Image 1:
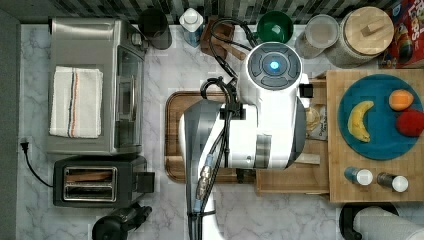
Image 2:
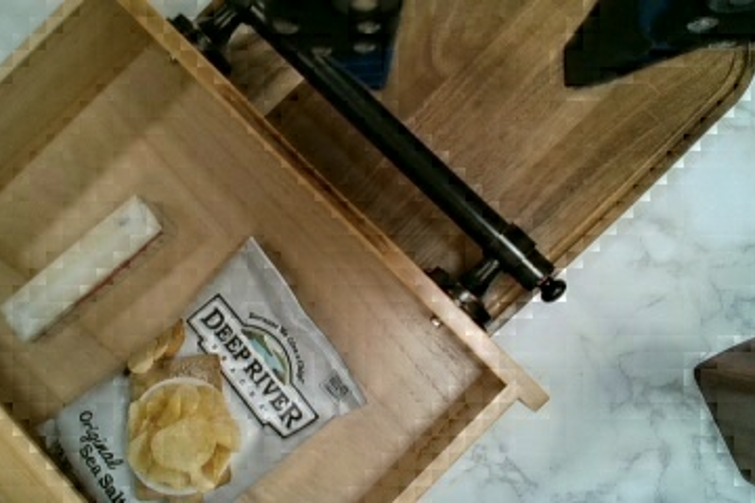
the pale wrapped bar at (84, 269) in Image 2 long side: 11.6 centimetres
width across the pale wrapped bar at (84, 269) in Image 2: 3.1 centimetres
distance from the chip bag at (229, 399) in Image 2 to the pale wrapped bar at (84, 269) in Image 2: 12.5 centimetres
